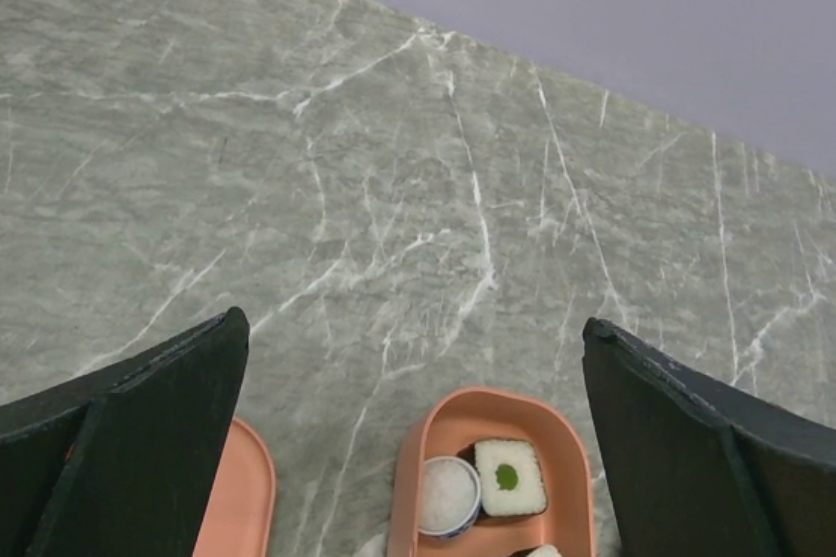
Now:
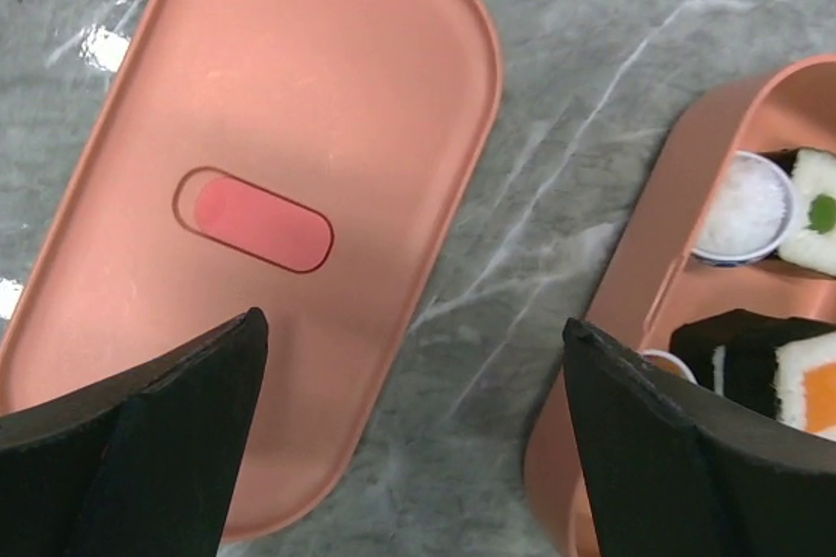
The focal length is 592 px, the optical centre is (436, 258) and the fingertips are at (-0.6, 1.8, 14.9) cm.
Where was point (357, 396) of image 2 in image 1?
out of view
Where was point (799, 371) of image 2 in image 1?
out of view
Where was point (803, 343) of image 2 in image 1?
out of view
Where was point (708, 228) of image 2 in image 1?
[432, 515]
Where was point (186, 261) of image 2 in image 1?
out of view
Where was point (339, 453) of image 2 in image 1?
out of view
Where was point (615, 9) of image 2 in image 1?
[339, 396]
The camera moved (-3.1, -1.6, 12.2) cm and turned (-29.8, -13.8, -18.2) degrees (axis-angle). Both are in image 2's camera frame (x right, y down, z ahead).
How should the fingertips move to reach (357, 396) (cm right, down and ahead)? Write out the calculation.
Match in image 1: out of view, so can't triangulate
Estimated depth ≈ 18.4 cm
Right of the camera = (x - centre x) × depth / focal length = (357 - 436) × 18.4 / 592 = -2.5 cm
Down from the camera = (y - centre y) × depth / focal length = (396 - 258) × 18.4 / 592 = 4.3 cm
From the fingertips = (right, down, depth) - fingertips = (-2.5, 4.3, 18.4) - (-0.6, 1.8, 14.9) = (-1.9, 2.5, 3.5) cm
Between the fingers? no
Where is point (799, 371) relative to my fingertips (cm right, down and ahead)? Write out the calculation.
Match in image 1: out of view, so can't triangulate
Estimated depth ≈ 17.6 cm
Right of the camera = (x - centre x) × depth / focal length = (799 - 436) × 17.6 / 592 = 10.8 cm
Down from the camera = (y - centre y) × depth / focal length = (371 - 258) × 17.6 / 592 = 3.4 cm
From the fingertips = (right, down, depth) - fingertips = (10.8, 3.4, 17.6) - (-0.6, 1.8, 14.9) = (11.4, 1.6, 2.7) cm
Between the fingers? no
